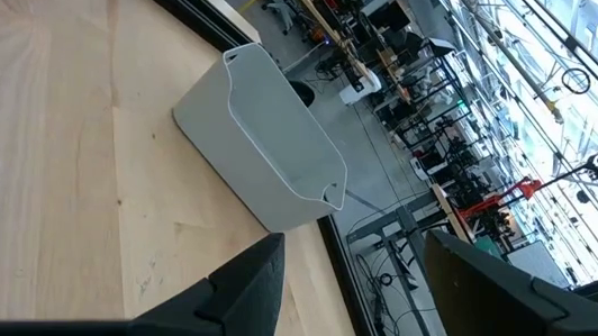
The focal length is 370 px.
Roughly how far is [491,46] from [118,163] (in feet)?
16.40

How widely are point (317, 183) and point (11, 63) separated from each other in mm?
327

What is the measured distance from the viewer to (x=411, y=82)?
443.2 cm

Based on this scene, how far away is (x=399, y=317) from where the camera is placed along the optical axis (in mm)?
2645

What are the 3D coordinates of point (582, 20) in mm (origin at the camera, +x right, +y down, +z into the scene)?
(2940, -1526, 3615)

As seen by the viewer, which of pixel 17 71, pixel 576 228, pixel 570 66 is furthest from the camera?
pixel 570 66

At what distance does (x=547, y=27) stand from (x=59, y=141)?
16.088 feet

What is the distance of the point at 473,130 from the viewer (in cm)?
427.9

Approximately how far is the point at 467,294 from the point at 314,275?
0.37 metres

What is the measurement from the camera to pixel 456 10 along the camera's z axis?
451.8 cm

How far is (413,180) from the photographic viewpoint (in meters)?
4.32

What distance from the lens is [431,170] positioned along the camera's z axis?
4287mm

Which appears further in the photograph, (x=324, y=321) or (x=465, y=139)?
(x=465, y=139)

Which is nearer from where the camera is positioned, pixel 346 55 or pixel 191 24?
pixel 191 24

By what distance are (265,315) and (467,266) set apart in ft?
0.15

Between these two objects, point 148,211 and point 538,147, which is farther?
point 538,147

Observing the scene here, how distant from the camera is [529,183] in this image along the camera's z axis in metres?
2.39

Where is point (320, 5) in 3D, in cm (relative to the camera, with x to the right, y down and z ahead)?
(15.4, -110.4, 249.3)

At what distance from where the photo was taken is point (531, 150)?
4056 mm

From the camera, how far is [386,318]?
2.63 m

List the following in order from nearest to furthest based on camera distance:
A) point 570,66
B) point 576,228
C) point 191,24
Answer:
point 191,24, point 576,228, point 570,66

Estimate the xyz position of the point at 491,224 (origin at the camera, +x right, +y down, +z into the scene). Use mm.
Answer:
(1487, 433, 2684)

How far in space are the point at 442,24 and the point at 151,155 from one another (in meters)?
4.91
